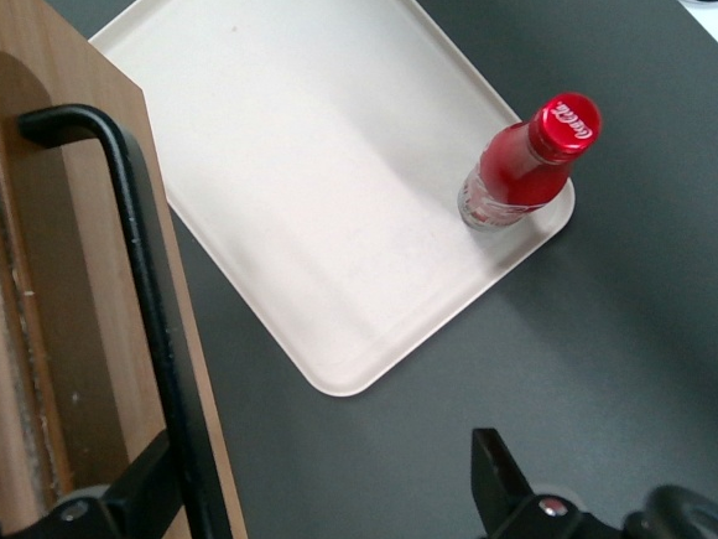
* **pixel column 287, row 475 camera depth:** 40.1 cm
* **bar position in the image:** column 152, row 311
